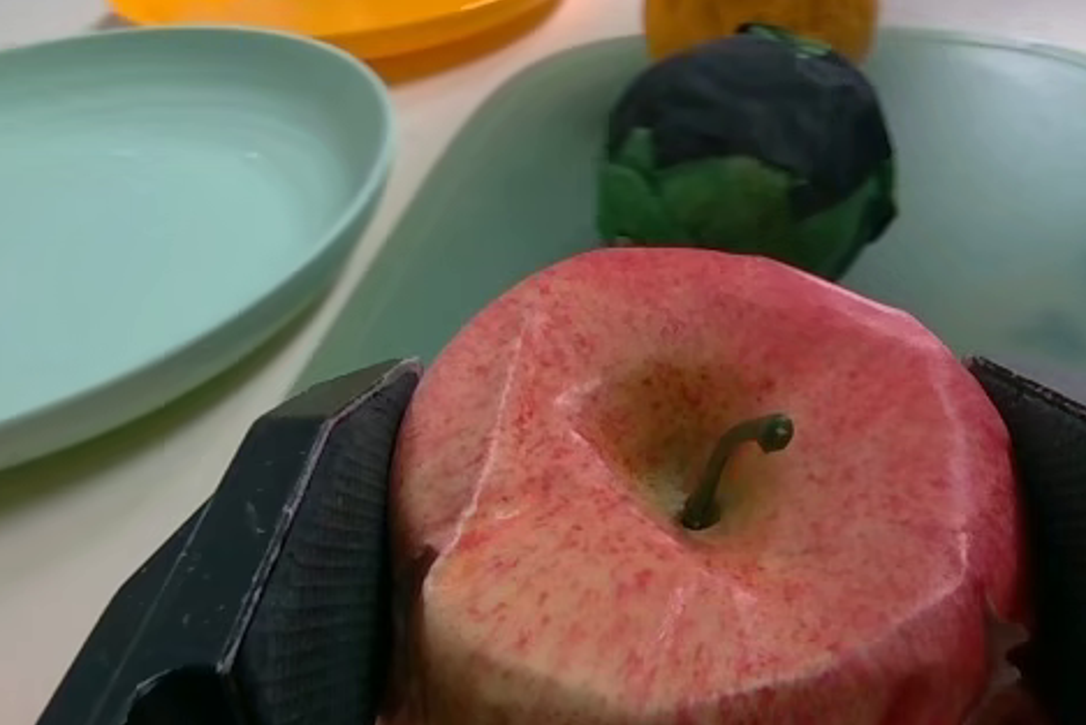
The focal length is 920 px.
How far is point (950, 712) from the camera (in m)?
0.068
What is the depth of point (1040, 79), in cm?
27.8
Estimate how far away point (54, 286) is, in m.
0.225
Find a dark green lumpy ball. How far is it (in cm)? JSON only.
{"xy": [751, 147], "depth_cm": 15.9}
